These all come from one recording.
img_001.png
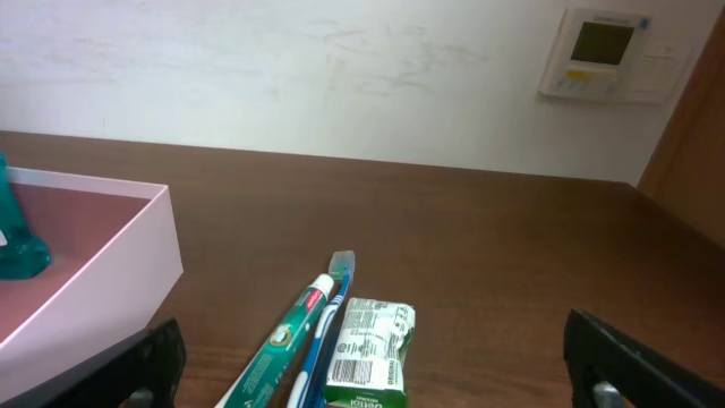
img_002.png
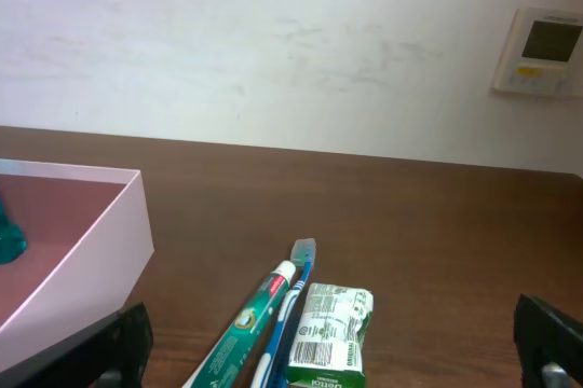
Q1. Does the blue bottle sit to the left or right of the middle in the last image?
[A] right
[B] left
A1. [B]

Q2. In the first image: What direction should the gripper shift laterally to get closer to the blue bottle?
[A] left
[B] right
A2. [A]

